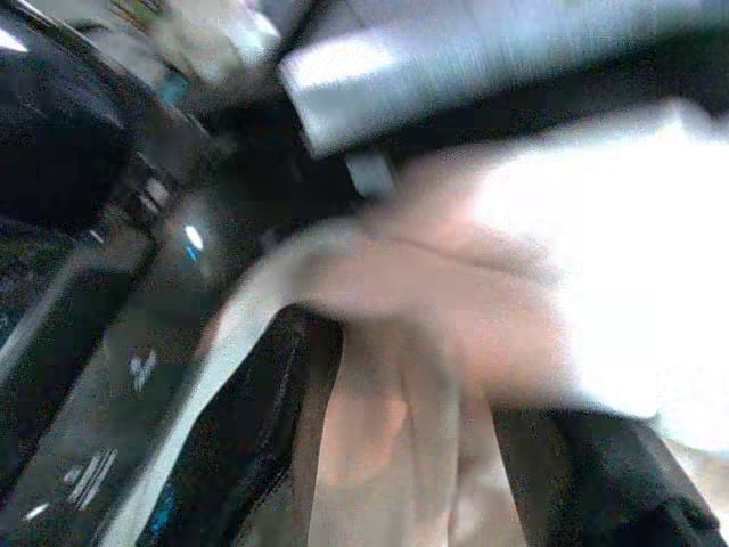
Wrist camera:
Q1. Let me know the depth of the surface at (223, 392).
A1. approx. 6.5 centimetres

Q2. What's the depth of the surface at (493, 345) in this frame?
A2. approx. 6.6 centimetres

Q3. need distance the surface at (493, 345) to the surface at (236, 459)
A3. approx. 3.9 centimetres

